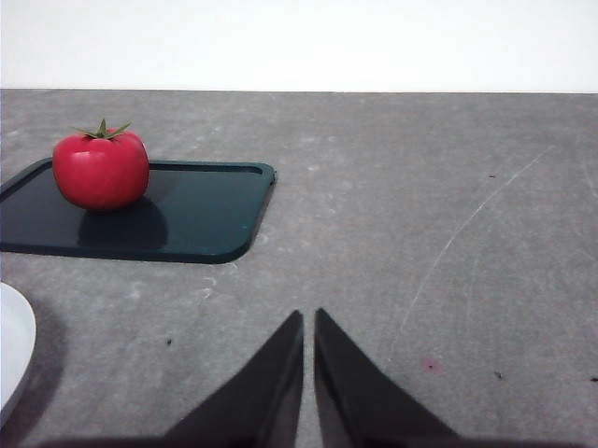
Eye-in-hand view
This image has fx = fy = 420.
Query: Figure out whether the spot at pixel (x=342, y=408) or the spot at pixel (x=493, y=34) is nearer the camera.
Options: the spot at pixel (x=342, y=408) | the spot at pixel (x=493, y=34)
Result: the spot at pixel (x=342, y=408)
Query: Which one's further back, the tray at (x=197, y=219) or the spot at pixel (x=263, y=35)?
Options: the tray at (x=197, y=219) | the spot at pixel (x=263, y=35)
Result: the spot at pixel (x=263, y=35)
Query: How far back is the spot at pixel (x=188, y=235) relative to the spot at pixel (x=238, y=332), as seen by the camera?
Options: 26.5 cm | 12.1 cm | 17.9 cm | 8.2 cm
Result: 8.2 cm
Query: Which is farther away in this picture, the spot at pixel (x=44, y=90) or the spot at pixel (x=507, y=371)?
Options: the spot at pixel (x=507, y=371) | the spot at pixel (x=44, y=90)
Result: the spot at pixel (x=44, y=90)
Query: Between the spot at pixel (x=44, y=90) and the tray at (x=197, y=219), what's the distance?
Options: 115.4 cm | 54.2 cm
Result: 54.2 cm
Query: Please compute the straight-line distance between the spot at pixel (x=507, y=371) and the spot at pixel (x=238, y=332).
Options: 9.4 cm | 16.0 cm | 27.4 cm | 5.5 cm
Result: 16.0 cm
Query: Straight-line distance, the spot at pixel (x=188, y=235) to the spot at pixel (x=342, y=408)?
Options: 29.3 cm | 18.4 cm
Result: 29.3 cm
